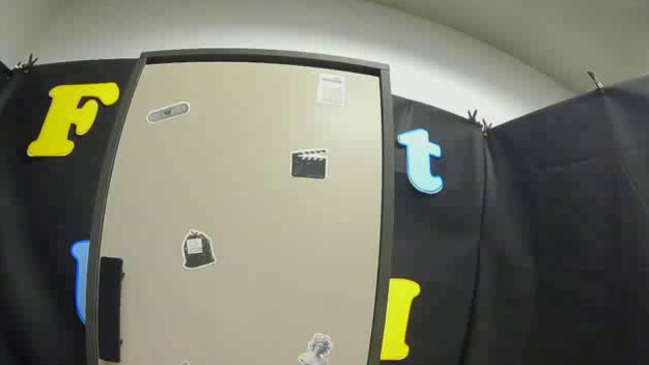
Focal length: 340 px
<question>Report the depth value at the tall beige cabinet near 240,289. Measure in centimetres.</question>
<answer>about 35.4 cm</answer>
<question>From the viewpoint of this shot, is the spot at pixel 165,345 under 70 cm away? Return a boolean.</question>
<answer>true</answer>
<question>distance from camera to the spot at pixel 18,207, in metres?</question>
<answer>about 0.704 m</answer>
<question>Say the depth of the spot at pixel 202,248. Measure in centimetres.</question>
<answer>about 35.9 cm</answer>
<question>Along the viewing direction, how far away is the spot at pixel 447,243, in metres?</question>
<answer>about 1.118 m</answer>
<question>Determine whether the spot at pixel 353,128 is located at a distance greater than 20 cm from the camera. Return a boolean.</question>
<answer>true</answer>
